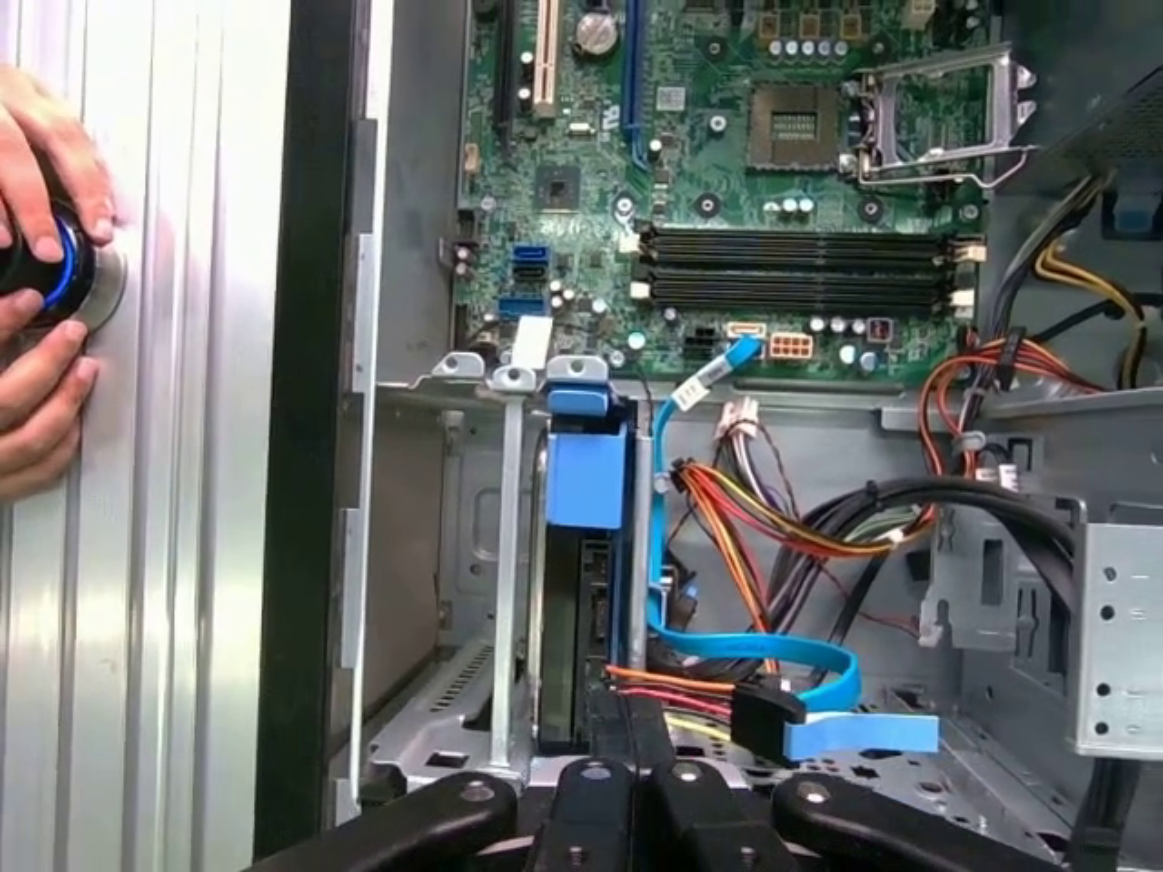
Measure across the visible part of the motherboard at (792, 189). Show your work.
True span ≈ 24.0 cm
Edges: (462, 179), (982, 196)
Span in pixels = √((982 - 462)² + (196 - 179)²) = 520 px
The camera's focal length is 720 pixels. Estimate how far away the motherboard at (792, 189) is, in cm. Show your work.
Depth = focal length · true span / span in pixels = 720 · 24.0 / 520 = 33.2 cm
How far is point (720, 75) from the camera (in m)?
0.335
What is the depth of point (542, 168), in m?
0.342
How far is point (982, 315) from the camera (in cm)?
32.4
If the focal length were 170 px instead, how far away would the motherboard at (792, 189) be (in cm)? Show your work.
Depth = focal length · true span / span in pixels = 170 · 24.0 / 520 = 7.8 cm
